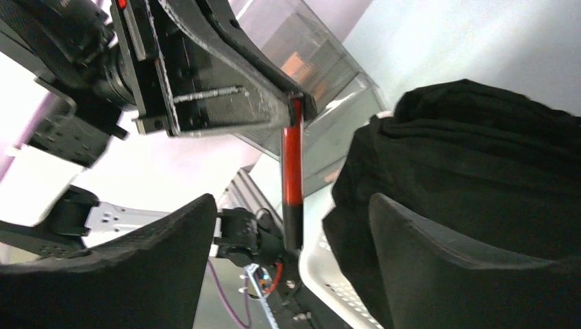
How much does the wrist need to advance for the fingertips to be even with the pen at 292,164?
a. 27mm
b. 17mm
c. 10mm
a
